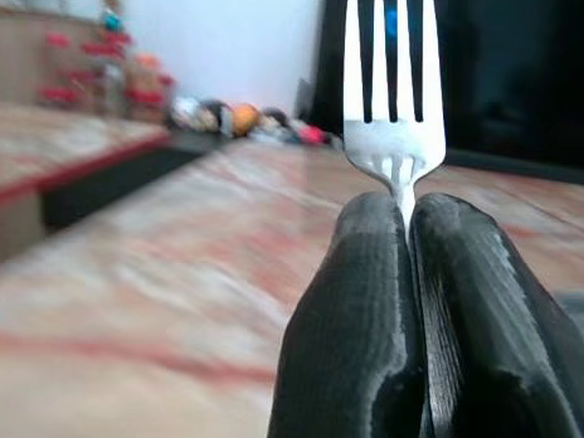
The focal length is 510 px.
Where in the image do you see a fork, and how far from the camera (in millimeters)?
(395,139), 117 millimeters

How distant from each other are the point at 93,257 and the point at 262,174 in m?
0.361

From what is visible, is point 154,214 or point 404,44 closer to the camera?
point 404,44

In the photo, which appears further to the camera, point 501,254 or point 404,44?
point 404,44

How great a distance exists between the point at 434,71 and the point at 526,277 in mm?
73

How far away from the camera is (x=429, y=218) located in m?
0.082

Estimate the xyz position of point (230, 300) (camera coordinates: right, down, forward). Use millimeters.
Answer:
(-46, 62, 391)

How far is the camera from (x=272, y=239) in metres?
0.518

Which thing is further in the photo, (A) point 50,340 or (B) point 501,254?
(A) point 50,340

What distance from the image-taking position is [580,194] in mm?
870

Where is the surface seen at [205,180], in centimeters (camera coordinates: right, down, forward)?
(-11.7, -5.1, 70.9)

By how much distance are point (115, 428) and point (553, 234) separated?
0.565 m

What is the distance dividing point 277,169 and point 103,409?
0.574 meters

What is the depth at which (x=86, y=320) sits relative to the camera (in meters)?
0.351

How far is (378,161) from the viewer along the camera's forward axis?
4.54 inches

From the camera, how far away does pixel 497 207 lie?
0.729 meters

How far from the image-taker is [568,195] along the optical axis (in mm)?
854

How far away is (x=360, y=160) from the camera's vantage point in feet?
0.384
